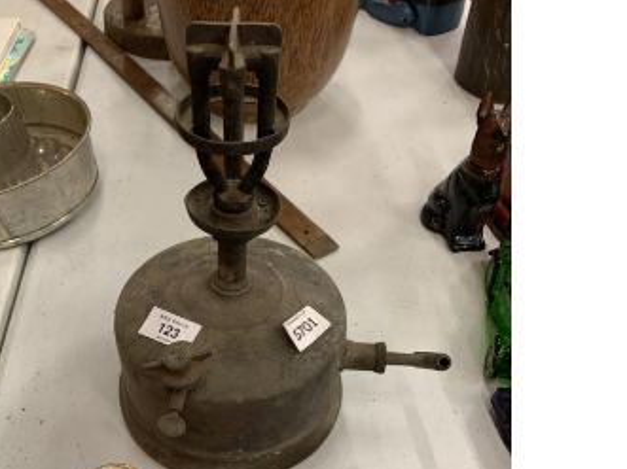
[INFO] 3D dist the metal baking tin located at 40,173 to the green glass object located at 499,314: 35 cm
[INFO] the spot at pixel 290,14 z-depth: 63 cm
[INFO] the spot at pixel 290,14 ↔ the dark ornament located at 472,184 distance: 17 cm
